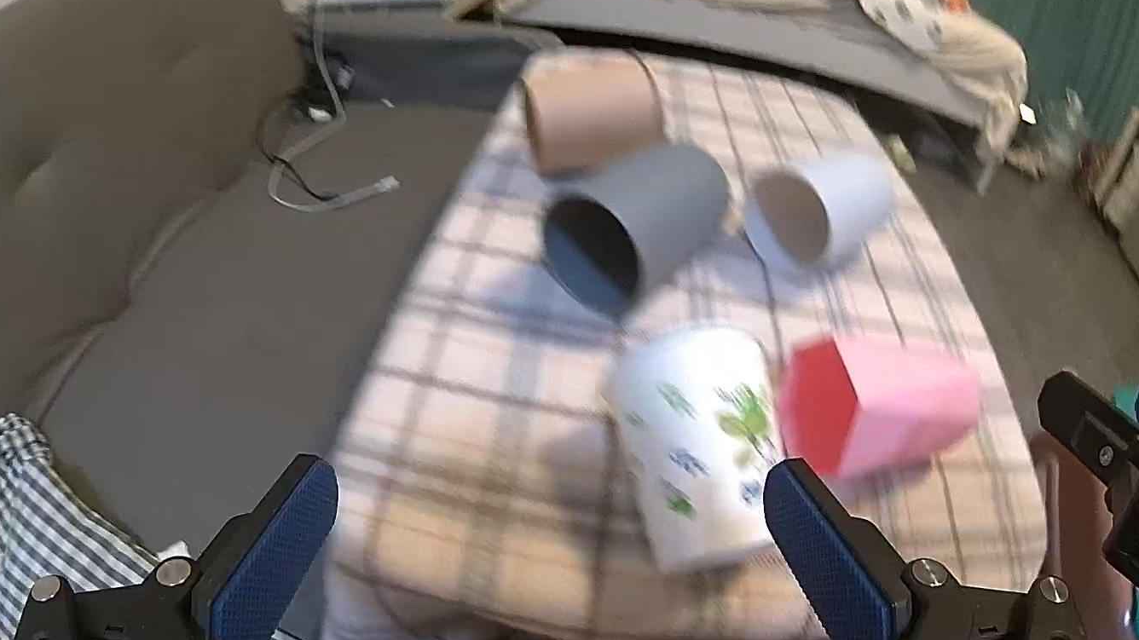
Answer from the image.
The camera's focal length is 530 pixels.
> If the picture were reflected across its vertical centre line, is the white cup at pixel <820, 216> then to the left or right of the tan cup at pixel <590, 113>?
left
> Which way does the white cup at pixel <820, 216> travel if it's shoved outward, away from the photo's middle, right or left?
right
> In a horizontally flipped copy of this photo, which side would the grey cup at pixel <637, 228> be on compared with the pink faceted cup at pixel <880, 403>, left or right?
right
> A horizontal scan of the image sees the pink faceted cup at pixel <880, 403> before the tan cup at pixel <590, 113>. At which edge, right or left, does the scan finish?
left
> Should the photographer's focus distance for the pink faceted cup at pixel <880, 403> be set farther or nearer compared with that for the tan cup at pixel <590, 113>?
nearer
